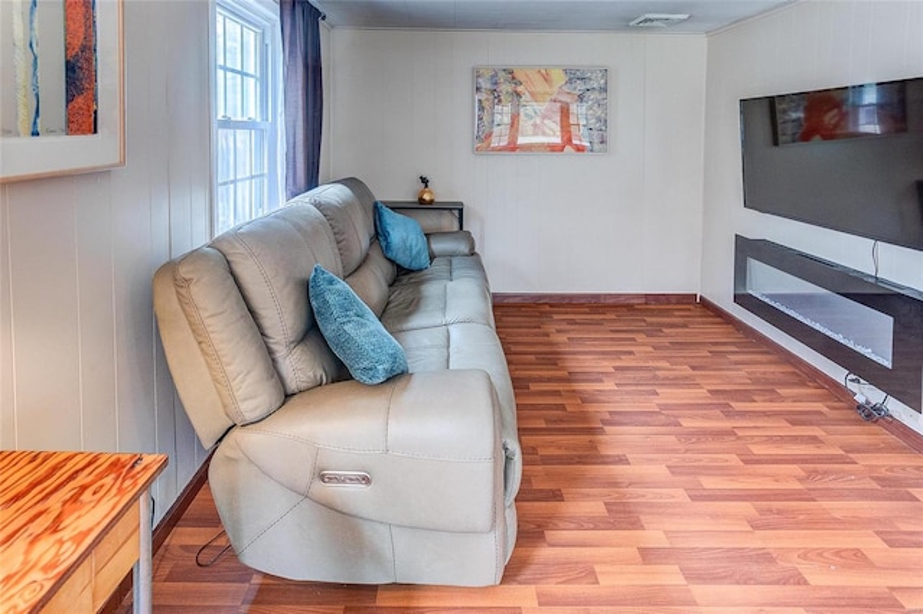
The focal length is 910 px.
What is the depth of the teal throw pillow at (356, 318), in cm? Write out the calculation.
Endpoints: (313, 267), (402, 374)
True size ≈ 39.3 cm
Apparent size = √((402 − 313)² + (374 − 267)²) = 139 px
Distance from the camera = focal length × true size ÷ apparent size = 910 × 39.3 ÷ 139 = 257.3 cm
